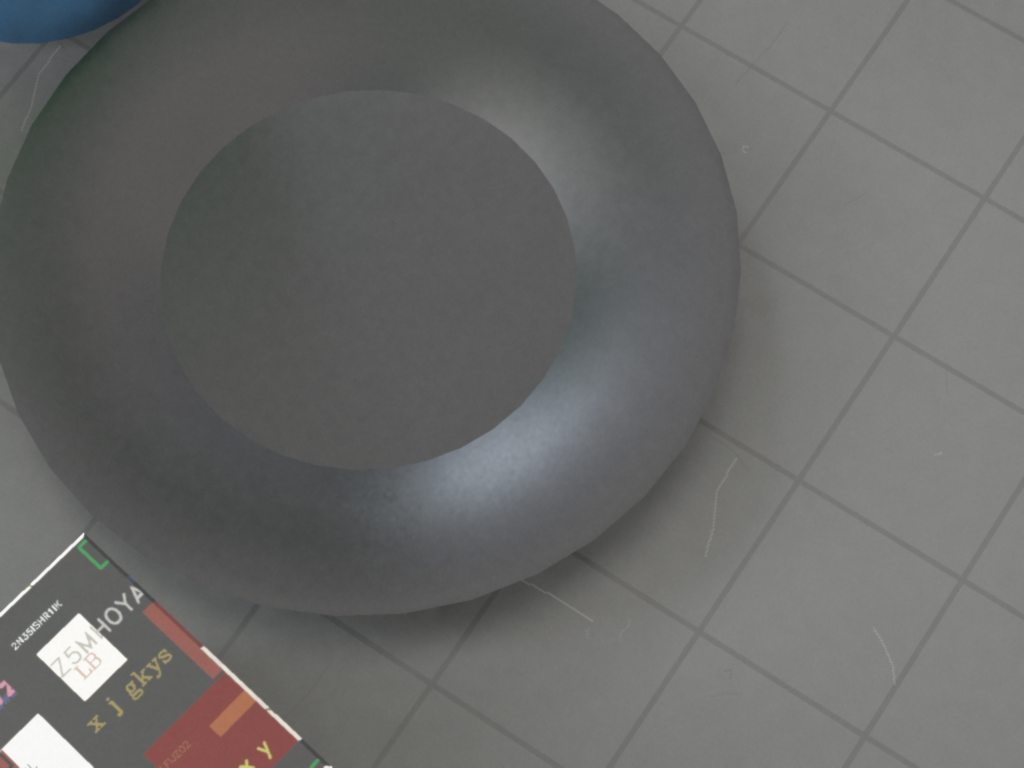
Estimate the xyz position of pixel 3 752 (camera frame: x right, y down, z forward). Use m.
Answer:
(-0.094, 0.068, 0.442)

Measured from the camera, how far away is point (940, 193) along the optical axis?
1.865ft

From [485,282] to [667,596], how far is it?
8.5 cm

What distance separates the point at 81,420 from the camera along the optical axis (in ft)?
1.756

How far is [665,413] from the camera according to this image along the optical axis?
53.4 cm

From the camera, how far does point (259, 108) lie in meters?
0.573

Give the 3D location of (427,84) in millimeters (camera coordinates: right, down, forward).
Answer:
(-20, -72, 575)

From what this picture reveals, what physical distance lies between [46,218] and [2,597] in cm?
8.8

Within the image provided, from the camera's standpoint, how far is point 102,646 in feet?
1.474

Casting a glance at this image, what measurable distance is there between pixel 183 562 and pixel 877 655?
0.153m

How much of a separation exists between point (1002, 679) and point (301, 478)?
16.1 cm

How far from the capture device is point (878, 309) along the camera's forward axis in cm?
55.7

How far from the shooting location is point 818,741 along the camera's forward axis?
52.0cm

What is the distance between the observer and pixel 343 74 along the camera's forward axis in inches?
22.65

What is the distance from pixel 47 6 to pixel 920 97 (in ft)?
0.690

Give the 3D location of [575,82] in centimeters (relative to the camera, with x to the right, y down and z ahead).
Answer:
(1.5, -7.1, 56.7)

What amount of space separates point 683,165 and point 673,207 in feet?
0.035

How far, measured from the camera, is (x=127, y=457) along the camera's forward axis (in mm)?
533
